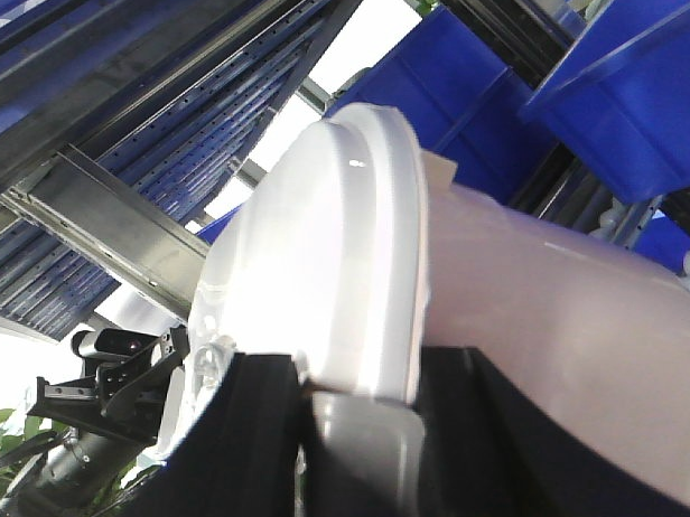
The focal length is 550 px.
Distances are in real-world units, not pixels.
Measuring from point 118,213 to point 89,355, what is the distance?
0.132 metres

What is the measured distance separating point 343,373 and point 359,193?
37 millimetres

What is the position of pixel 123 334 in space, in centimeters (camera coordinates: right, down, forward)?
(-19.3, 6.6, 49.1)

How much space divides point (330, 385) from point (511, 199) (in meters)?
0.887

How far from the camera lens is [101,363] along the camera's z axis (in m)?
0.453

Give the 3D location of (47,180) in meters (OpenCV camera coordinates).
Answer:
(-0.273, -0.072, 0.513)

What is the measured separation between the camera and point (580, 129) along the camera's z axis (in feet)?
1.932

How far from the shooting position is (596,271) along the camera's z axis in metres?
0.143

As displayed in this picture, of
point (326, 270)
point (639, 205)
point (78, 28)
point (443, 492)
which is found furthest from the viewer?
point (639, 205)

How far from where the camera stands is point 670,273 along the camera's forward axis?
164 mm

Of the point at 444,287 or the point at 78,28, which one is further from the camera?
the point at 78,28

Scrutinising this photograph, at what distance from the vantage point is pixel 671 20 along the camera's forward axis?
1.316 ft

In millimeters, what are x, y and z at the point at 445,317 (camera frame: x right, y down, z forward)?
(22, 13, 123)

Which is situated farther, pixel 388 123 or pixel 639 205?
pixel 639 205

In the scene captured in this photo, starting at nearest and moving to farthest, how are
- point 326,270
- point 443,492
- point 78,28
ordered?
point 443,492, point 326,270, point 78,28

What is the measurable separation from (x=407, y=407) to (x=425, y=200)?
4.0cm

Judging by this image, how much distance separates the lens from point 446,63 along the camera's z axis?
93.4 cm

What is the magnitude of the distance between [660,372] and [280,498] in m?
0.103

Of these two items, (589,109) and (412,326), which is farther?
(589,109)

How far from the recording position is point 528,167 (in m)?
0.945

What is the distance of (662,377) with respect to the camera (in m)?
0.135

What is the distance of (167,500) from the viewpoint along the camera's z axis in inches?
2.84

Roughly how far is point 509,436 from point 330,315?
37mm
